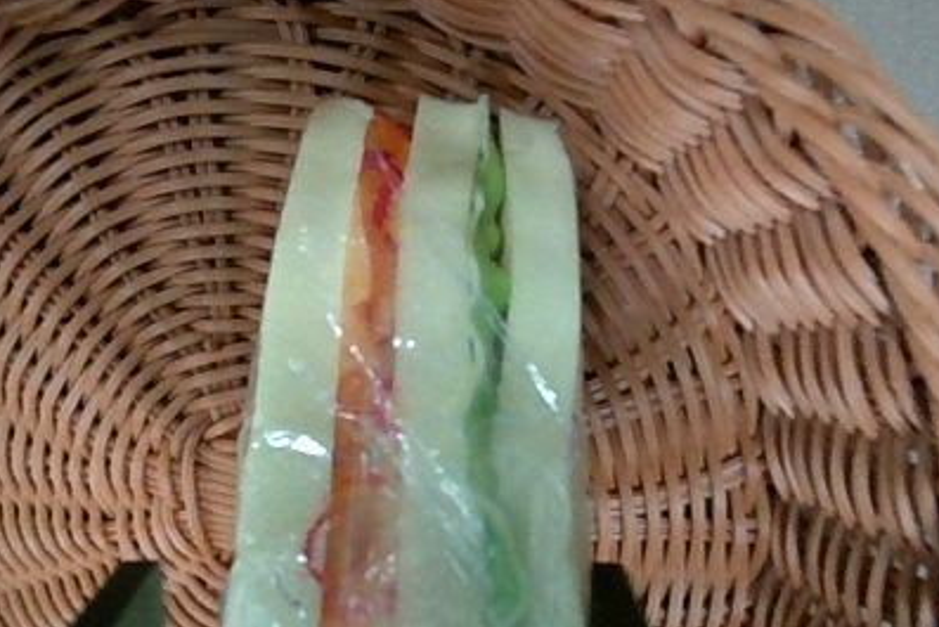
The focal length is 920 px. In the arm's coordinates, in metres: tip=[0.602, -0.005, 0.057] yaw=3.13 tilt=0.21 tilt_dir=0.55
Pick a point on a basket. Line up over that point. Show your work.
Basket: at (5, 86)
Spot straight below the gripper: (378, 592)
Gap right in the picture ~ -0.092 m
Gap up in the picture ~ 0.086 m
Picture right, in the arm's axes = (cos(yaw), sin(yaw)) = (cos(3.13), sin(3.13)) = (-1.000, 0.012)
Picture up, in the arm's axes = (-sin(yaw), cos(yaw)) = (-0.012, -1.000)
Move = gap right * picture right + gap up * picture up = -0.092 * (-1.000, 0.012) + 0.086 * (-0.012, -1.000) = (0.091, -0.087) m
Goal = tip + move = (0.602, -0.005) + (0.091, -0.087) = (0.693, -0.092) m
Distance to move = sqrt(0.091**2 + (-0.087)**2) = 0.126 m
Already lined up (within 0.02 m)? 0.126 >= 0.02, so no
